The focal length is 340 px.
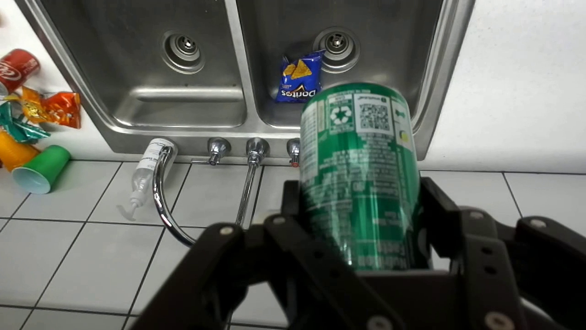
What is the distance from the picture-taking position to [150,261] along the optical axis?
2.350 feet

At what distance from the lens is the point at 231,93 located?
84.1 cm

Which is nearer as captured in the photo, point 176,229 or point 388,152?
point 388,152

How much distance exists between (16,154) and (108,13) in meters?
0.46

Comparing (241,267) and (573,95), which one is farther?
(573,95)

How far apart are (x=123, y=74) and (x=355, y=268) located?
880 millimetres

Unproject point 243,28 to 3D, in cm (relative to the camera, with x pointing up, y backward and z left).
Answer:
(26.1, -64.0, 9.9)

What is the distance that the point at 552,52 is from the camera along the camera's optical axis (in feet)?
1.91

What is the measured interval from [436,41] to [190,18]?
50.9 cm

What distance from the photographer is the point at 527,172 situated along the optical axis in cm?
79.4

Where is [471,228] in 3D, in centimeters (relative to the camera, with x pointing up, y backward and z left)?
(-2.2, -11.6, -6.1)

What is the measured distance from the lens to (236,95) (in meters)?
0.84

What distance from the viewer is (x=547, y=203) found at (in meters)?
0.74

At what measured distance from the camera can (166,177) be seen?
2.838 feet

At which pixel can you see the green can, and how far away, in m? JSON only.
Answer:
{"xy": [359, 178], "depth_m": 0.137}

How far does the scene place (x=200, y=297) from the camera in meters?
0.09

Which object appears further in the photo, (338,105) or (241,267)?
(338,105)

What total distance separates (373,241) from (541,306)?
0.186 feet
